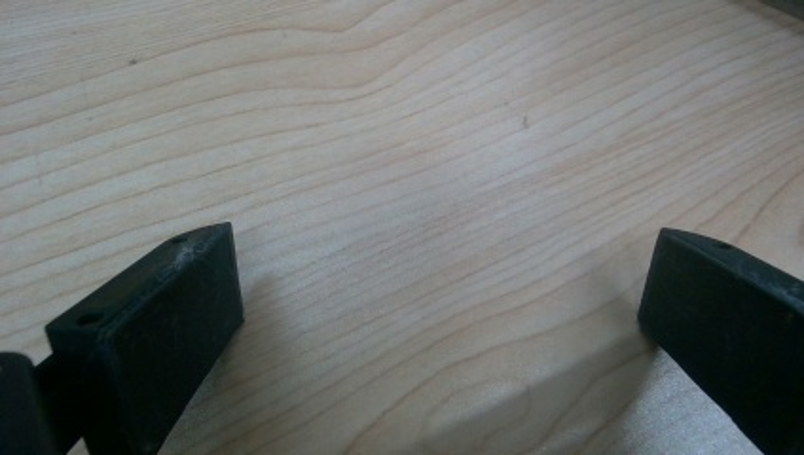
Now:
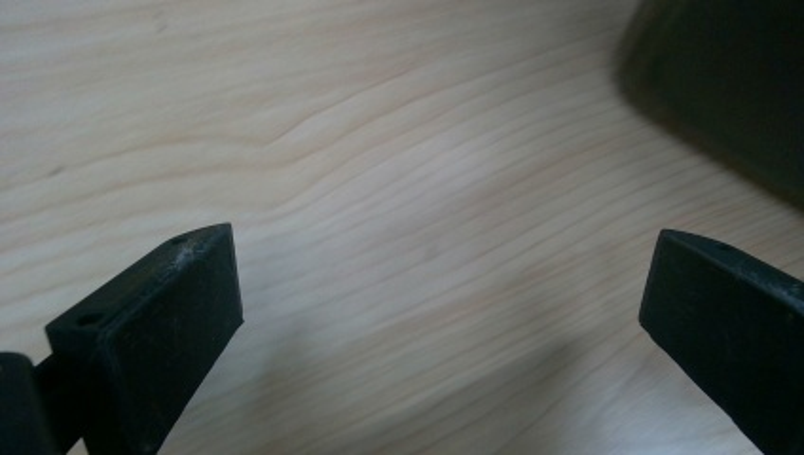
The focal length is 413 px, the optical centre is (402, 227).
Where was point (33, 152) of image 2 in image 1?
[108, 45]
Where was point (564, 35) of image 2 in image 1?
out of view
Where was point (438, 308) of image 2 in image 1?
[539, 171]
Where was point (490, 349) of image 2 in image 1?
[596, 207]
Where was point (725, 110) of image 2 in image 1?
out of view
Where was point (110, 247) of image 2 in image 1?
[198, 127]
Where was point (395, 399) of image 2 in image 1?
[507, 253]
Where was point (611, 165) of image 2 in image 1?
[695, 42]
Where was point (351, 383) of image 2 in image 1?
[461, 241]
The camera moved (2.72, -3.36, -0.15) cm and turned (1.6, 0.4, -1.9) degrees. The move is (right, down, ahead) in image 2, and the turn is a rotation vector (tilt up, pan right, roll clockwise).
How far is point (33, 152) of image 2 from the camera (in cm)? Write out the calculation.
In image 1: (108, 45)
Lens distortion: small
With the camera's turn undone = (108, 45) rotated by (-1.6, -0.4, 1.9) degrees = (113, 48)
Parallax in y = 48 - 152 = -104 px
Pixels from centre = 48 - 227 = -179 px
Depth = (focal length * move down - pixels from centre * move ahead) / parallax = (413 * (-3.36) - (-179) * (-0.15)) / (-104) = (-1387.68 - 26.85) / (-104) = -1414.53 / (-104) = 13.6 cm
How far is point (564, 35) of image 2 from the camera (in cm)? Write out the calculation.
In image 1: out of view, so can't triangulate
Estimated depth ≈ 16.7 cm
